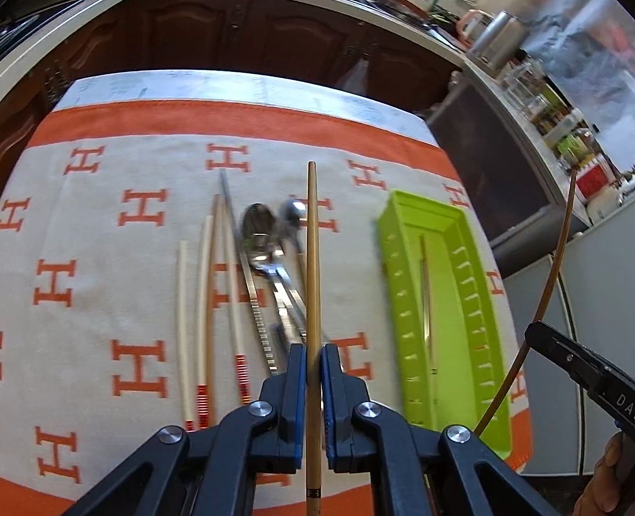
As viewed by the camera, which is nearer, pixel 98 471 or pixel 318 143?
pixel 98 471

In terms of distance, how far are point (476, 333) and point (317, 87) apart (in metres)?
0.452

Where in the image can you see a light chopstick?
(313, 254)

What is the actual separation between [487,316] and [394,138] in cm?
30.7

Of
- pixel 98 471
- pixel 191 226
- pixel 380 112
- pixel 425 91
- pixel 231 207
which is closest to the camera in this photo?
pixel 98 471

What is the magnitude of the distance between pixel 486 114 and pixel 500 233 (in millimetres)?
380

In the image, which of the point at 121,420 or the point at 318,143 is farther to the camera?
the point at 318,143

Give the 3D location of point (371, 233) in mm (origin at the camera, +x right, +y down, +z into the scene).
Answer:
(61, -28, 317)

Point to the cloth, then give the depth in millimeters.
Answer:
(89, 254), 199 millimeters

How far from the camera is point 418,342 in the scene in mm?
232

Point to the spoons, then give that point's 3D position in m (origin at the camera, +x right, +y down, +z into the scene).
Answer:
[263, 240], at (-0.047, -0.016, 0.248)

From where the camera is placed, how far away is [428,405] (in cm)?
20.2

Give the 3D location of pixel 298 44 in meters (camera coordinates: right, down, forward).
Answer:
(-0.052, -0.663, 0.712)

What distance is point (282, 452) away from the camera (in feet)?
0.205

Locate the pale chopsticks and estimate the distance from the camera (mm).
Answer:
(181,321), 206 mm

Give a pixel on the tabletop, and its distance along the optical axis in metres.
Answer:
(75, 226), 0.203 metres

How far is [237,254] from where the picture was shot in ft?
0.817

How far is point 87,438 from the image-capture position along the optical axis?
0.440 ft

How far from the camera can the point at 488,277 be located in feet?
1.197

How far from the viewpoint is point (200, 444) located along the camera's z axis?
0.062 metres

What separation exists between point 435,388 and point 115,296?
311 millimetres

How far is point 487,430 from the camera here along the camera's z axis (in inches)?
9.21
